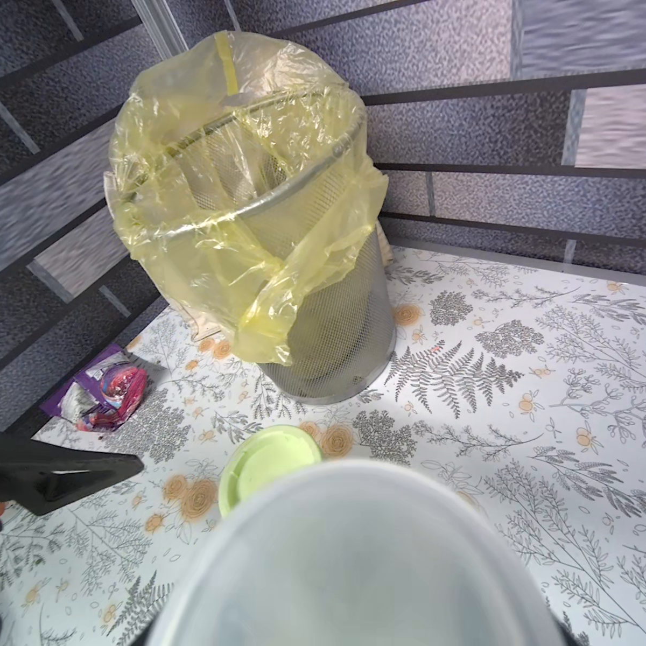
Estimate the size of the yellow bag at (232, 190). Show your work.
Physical size ≈ 28.1 cm
Opposite edges: (165, 297), (318, 57)
Size in the image = √((318 - 165)² + (297 - 57)²) = 285 px
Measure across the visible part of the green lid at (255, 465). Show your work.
Physical size ≈ 7.3 cm
Opposite edges: (219, 487), (308, 435)
Size in the image = √((308 - 219)² + (487 - 435)²) = 103 px
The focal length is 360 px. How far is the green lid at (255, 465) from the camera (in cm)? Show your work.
Depth = focal length × physical size / size in the image = 360 × 7.3 / 103 = 25.5 cm
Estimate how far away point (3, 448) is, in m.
0.20
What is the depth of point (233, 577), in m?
0.07
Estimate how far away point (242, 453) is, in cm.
27.6
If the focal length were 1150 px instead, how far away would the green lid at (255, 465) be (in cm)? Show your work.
Depth = focal length × physical size / size in the image = 1150 × 7.3 / 103 = 81.5 cm
